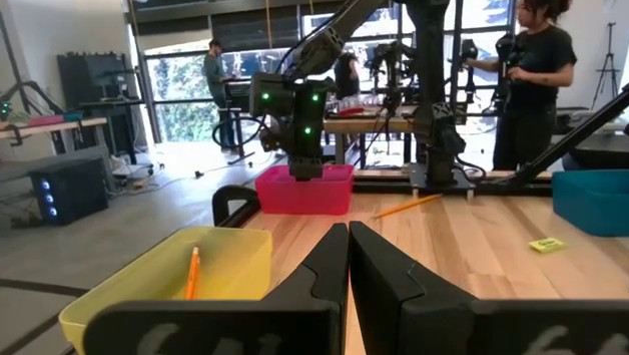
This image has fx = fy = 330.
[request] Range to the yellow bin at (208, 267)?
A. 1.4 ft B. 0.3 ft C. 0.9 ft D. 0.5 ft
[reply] A.
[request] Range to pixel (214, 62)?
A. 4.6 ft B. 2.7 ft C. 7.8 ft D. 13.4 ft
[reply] D.
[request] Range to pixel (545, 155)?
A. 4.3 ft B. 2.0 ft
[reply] B.
